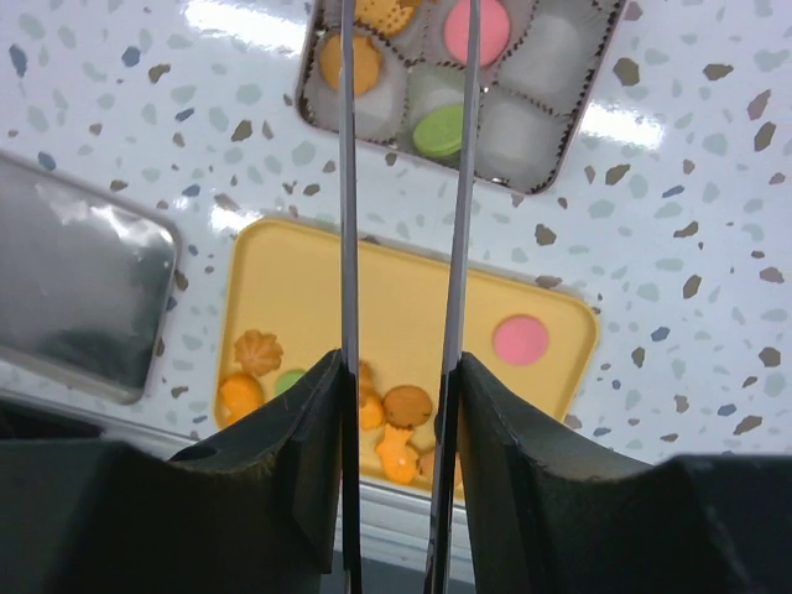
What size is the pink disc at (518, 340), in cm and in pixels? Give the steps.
True size ≈ 4.6 cm
Edge pixels: (493, 340), (548, 340)
Size in pixels = 548 − 493 = 55 px
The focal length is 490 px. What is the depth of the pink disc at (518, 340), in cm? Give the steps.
Distance from the camera = focal length × true size ÷ size in pixels = 490 × 4.6 ÷ 55 = 41.0 cm
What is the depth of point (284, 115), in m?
0.367
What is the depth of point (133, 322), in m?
0.432
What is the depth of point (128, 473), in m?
0.036
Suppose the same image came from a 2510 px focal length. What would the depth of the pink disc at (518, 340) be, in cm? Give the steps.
Distance from the camera = focal length × true size ÷ size in pixels = 2510 × 4.6 ÷ 55 = 209.9 cm
